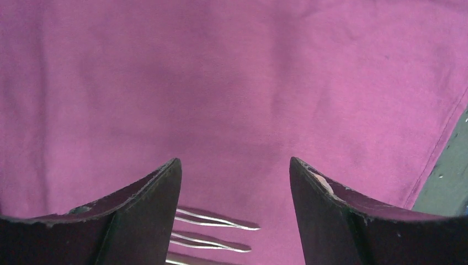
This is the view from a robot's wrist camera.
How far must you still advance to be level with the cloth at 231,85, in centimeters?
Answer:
5.6
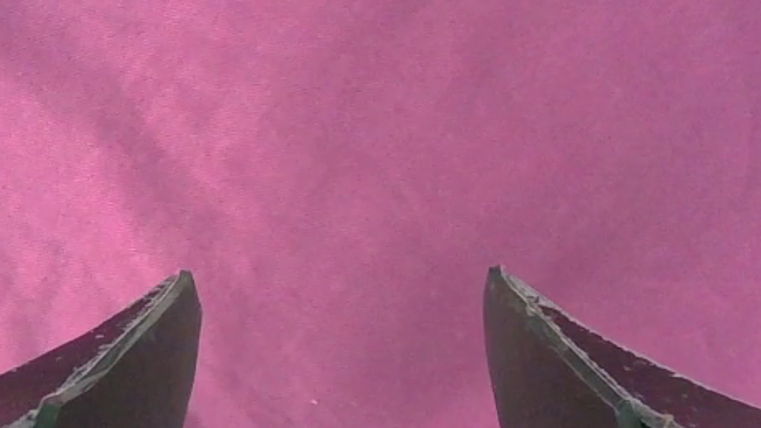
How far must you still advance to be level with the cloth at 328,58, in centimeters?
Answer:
11.3
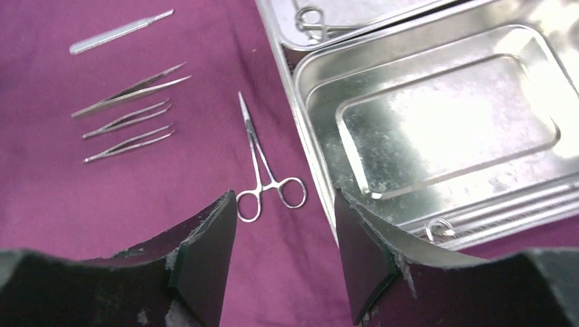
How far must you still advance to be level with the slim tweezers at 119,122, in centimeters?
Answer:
14.1
